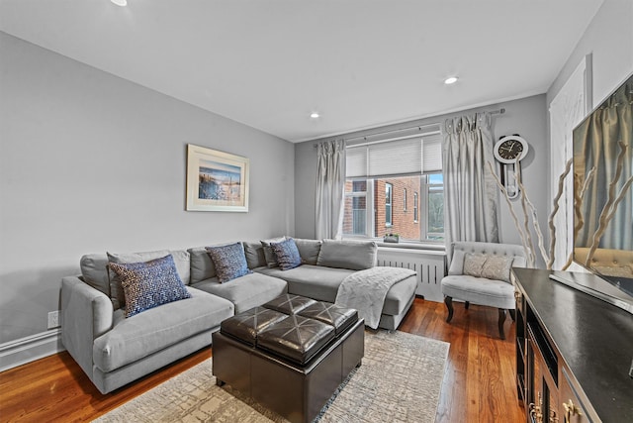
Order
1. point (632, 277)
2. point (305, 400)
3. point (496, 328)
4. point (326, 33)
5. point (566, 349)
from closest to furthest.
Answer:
point (566, 349) < point (632, 277) < point (305, 400) < point (326, 33) < point (496, 328)

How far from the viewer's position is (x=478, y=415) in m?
1.57

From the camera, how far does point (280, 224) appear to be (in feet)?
15.4

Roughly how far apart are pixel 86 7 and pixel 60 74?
878 millimetres

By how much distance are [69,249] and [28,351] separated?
0.82 metres

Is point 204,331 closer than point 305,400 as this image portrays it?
No

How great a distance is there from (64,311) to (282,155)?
351 centimetres

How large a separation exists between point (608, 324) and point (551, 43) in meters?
2.25

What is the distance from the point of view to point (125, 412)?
155cm

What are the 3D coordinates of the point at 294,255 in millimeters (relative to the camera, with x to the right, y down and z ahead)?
(-313, 612, 3674)

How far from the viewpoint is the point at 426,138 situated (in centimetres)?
377

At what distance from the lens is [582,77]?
1.99 metres

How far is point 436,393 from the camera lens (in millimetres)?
1744

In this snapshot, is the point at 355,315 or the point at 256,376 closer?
the point at 256,376

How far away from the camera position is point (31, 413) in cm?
155

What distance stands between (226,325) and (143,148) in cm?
218

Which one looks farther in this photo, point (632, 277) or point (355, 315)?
point (355, 315)

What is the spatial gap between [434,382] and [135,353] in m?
2.06

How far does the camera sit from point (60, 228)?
2.26 meters

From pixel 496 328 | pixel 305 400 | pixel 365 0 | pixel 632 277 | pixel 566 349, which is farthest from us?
pixel 496 328

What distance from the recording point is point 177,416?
1528mm

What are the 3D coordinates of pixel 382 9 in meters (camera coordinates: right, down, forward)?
(0.44, -1.35, 1.75)

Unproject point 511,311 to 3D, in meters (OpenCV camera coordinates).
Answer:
(2.08, 1.06, 2.78)
